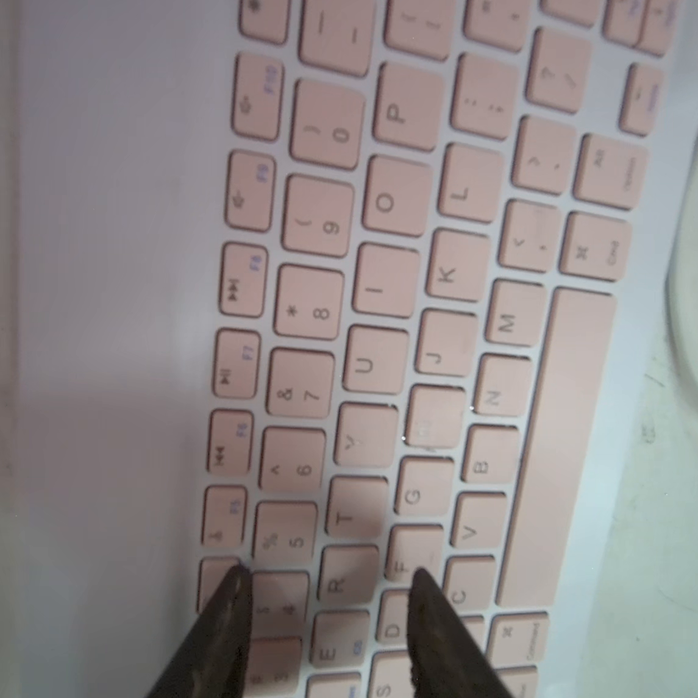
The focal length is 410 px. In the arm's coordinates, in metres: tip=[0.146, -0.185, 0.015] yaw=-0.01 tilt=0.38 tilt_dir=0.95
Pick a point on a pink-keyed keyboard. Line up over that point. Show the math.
Pink-keyed keyboard: pixel (377, 355)
Spot straight below the gripper: (322, 581)
Error right in the picture ≈ 0.012 m
Error up in the picture ≈ 0.051 m
Picture right, in the arm's axes = (cos(yaw), sin(yaw)) = (cos(-0.01), sin(-0.01)) = (1.000, -0.010)
Picture up, in the arm's axes = (-sin(yaw), cos(yaw)) = (0.010, 1.000)
Move = error right · picture right + error up · picture up = 0.012 · (1.000, -0.010) + 0.051 · (0.010, 1.000) = (0.013, 0.051) m
Target = tip + move = (0.146, -0.185) + (0.013, 0.051) = (0.159, -0.134) m
Distance to move = √(0.013² + 0.051²) = 0.053 m
Lined up before moving (within 0.02 m)? 0.053 ≥ 0.02, so no
